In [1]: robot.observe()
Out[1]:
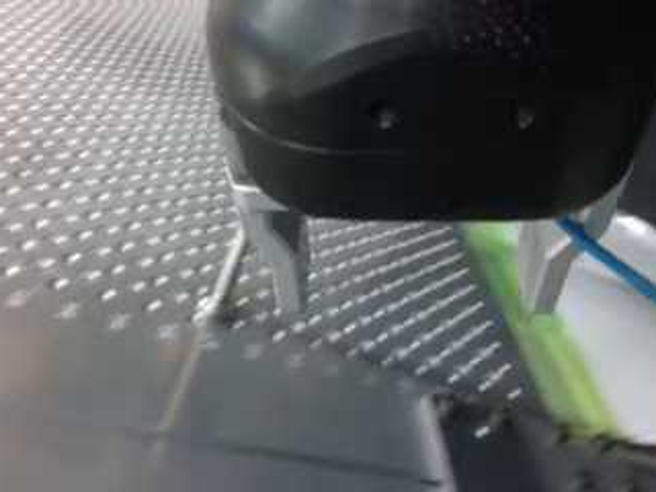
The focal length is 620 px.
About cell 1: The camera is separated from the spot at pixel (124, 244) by 12.7 inches.
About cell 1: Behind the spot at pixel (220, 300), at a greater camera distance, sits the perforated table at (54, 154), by 2.7 inches.
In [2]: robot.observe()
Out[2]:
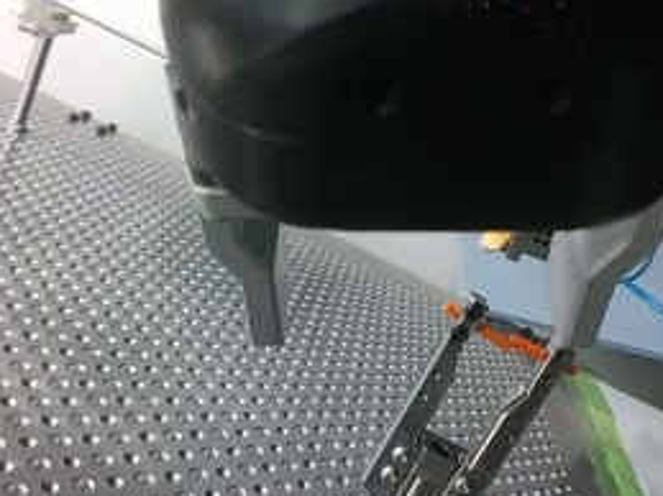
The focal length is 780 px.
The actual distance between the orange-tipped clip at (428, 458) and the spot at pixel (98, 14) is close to 47.1 inches.
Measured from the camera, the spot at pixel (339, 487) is 15.9 inches away.
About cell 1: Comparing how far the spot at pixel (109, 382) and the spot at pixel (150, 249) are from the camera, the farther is the spot at pixel (150, 249).
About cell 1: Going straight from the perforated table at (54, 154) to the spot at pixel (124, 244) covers 3.4 inches.
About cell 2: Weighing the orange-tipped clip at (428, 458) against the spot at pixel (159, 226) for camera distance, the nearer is the orange-tipped clip at (428, 458).
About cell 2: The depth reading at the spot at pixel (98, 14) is 49.5 inches.
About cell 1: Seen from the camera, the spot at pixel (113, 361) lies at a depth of 10.0 inches.
